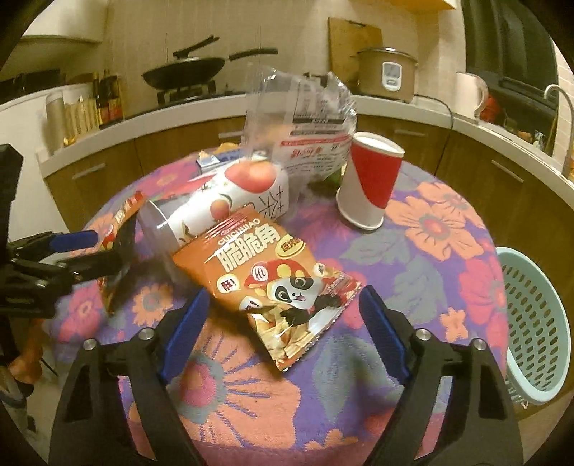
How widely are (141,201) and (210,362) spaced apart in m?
0.121

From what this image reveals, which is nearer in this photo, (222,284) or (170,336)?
(170,336)

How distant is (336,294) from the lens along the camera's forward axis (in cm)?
14.2

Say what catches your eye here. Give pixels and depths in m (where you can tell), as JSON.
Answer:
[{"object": "white peach-print bag", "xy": [222, 204], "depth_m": 0.152}, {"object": "clear plastic wrapper", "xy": [305, 125]}, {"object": "red-and-white paper cup", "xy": [370, 183], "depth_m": 0.183}, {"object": "light blue laundry-style basket", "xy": [535, 323]}]

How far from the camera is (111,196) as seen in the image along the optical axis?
1.588 feet

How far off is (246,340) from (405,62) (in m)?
1.020

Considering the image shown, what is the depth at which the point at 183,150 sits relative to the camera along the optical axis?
48.1 centimetres

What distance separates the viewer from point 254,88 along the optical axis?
4.49 inches

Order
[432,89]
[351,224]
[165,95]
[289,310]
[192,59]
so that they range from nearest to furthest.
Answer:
[289,310] < [351,224] < [192,59] < [165,95] < [432,89]

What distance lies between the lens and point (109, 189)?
1.547ft

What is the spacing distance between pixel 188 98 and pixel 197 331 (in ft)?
2.462

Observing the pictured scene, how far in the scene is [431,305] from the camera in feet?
0.432

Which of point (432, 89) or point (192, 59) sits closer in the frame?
point (192, 59)

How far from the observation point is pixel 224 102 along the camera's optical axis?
0.435 m

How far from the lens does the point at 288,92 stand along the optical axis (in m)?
0.116

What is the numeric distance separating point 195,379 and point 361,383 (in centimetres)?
9.6

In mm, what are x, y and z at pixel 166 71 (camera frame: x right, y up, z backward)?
(-391, 526, -495)

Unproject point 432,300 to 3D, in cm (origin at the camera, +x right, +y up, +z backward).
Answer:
(10.9, -5.1, -13.5)
